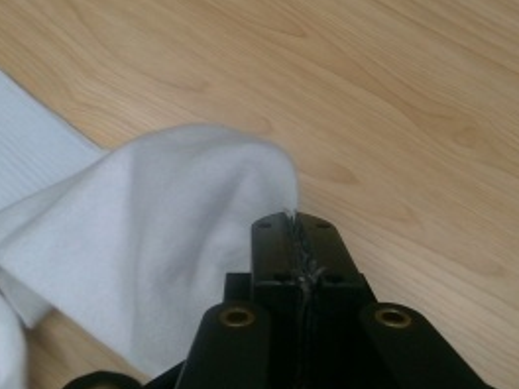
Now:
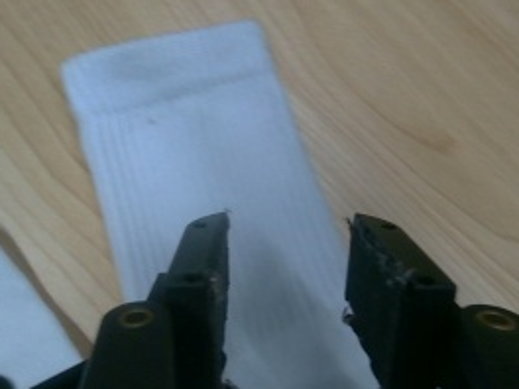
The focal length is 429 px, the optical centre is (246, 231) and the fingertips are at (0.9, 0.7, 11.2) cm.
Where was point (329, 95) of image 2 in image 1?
[116, 74]
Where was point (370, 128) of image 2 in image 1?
[149, 89]
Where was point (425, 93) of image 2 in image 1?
[184, 57]
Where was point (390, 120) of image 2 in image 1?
[162, 81]
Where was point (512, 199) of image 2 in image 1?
[255, 110]
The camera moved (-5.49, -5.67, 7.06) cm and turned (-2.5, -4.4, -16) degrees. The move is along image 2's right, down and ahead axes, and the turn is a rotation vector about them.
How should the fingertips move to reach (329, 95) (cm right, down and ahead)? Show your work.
Same point in image 1: (116, 74)
Lens distortion: small
Corrected for the turn = (116, 74) rotated by (2.5, 4.4, 16) degrees = (199, 30)
Disparity in x = 199 - 329 = -130 px
Pixels from centre = 199 - 246 = -47 px
Depth = (focal length * move right - pixels from centre * move ahead) / disparity = (429 * (-5.49) - (-47) * 7.06) / (-130) = (-2355.21 - (-331.82)) / (-130) = -2023.39 / (-130) = 15.6 cm
Right of the camera = (x - centre x) * depth / focal length = (329 - 246) * 15.6 / 429 = 3.0 cm
Down from the camera = (y - centre y) * depth / focal length = (95 - 231) * 15.6 / 429 = -4.9 cm
Offset = (right, down, depth) - fingertips = (3.0, -4.9, 15.6) - (0.9, 0.7, 11.2) = (2.1, -5.6, 4.4) cm
Between the fingers? no
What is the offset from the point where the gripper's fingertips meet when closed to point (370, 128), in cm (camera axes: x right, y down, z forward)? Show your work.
Same point in image 1: (149, 89)
Lens distortion: small
Corrected for the turn = (149, 89) rotated by (2.5, 4.4, 16) degrees = (227, 53)
Disparity in x = 227 - 370 = -143 px
Pixels from centre = 227 - 246 = -19 px
Depth = (focal length * move right - pixels from centre * move ahead) / disparity = (429 * (-5.49) - (-19) * 7.06) / (-143) = (-2355.21 - (-134.14)) / (-143) = -2221.07 / (-143) = 15.5 cm
Right of the camera = (x - centre x) * depth / focal length = (370 - 246) * 15.5 / 429 = 4.5 cm
Down from the camera = (y - centre y) * depth / focal length = (128 - 231) * 15.5 / 429 = -3.7 cm
Offset = (right, down, depth) - fingertips = (4.5, -3.7, 15.5) - (0.9, 0.7, 11.2) = (3.6, -4.4, 4.3) cm
Between the fingers? no
